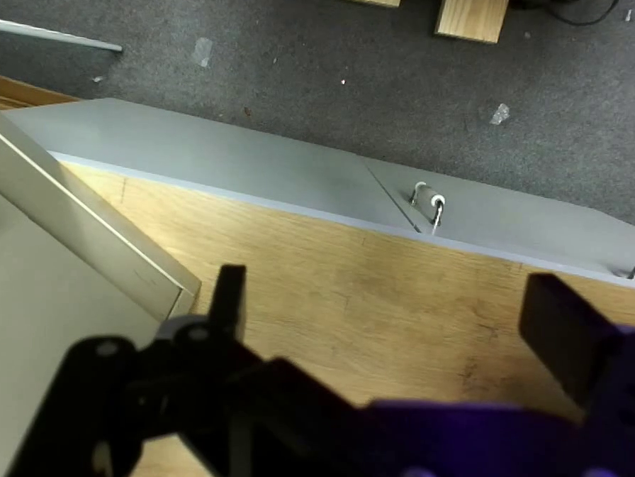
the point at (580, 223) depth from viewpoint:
1.033 m
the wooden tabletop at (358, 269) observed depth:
0.528 m
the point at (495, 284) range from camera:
0.537 m
